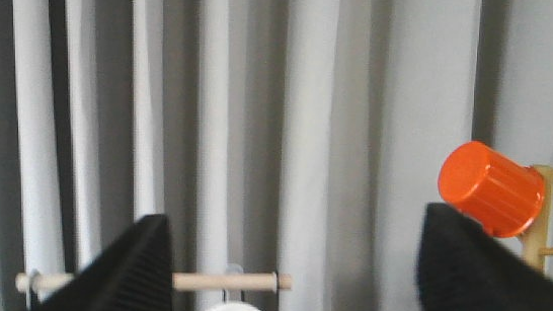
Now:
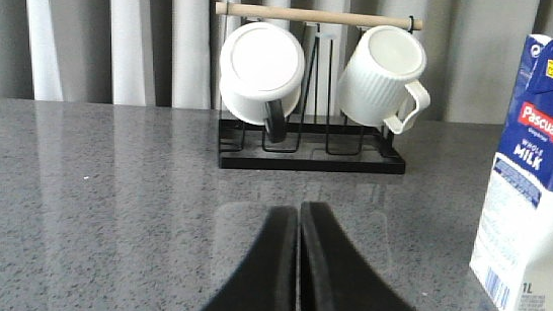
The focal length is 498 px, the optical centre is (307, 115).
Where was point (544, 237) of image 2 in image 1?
out of view
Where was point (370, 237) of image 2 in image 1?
out of view
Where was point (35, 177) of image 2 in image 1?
out of view
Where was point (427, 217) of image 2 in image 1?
out of view
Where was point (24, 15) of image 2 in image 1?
out of view
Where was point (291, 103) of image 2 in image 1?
out of view
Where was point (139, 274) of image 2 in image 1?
out of view
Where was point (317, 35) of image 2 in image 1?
out of view
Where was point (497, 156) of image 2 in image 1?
out of view
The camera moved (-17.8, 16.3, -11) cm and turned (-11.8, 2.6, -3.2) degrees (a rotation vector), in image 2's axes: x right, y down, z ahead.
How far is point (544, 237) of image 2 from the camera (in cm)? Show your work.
Match in image 1: out of view, so can't triangulate
Depth ≈ 33.8 cm
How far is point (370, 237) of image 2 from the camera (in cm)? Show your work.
Match in image 1: out of view, so can't triangulate
Depth ≈ 45.3 cm
